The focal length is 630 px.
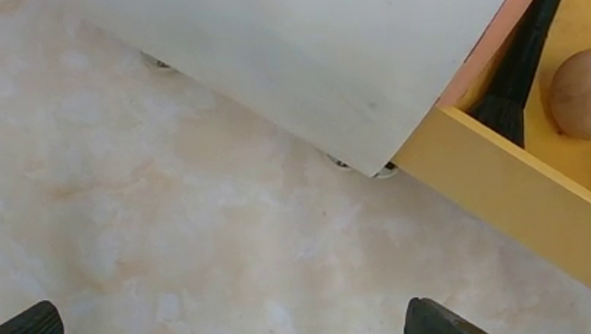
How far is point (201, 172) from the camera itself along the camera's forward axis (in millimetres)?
381

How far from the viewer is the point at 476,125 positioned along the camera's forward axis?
223 mm

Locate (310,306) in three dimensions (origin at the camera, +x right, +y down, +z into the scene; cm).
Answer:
(0.8, 8.2, 36.8)

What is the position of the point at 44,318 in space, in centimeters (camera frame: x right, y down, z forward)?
(-5.4, 3.2, 12.8)

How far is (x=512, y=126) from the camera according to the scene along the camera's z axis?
289 millimetres

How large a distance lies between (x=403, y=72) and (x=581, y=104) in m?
0.110

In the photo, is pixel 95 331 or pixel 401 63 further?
pixel 95 331

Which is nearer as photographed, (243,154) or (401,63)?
(401,63)

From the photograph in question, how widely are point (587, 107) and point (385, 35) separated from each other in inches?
4.74

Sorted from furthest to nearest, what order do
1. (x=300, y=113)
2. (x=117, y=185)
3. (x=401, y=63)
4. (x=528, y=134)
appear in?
(x=117, y=185) > (x=528, y=134) > (x=300, y=113) > (x=401, y=63)

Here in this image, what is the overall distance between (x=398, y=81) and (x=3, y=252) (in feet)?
0.847

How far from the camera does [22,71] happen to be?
384mm

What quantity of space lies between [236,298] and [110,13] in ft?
0.577

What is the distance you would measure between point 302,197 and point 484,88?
0.128 meters

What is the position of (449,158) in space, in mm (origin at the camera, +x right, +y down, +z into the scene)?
(58, -2, 252)

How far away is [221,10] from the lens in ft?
0.746

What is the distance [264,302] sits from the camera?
0.365 metres

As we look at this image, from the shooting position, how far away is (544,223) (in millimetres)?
255

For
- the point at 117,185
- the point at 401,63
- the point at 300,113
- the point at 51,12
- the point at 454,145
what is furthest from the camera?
the point at 51,12

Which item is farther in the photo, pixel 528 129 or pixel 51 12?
pixel 51 12

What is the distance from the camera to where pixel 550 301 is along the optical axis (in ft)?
1.273

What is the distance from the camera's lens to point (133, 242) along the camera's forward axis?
14.34 inches

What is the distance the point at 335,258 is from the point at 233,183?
76mm
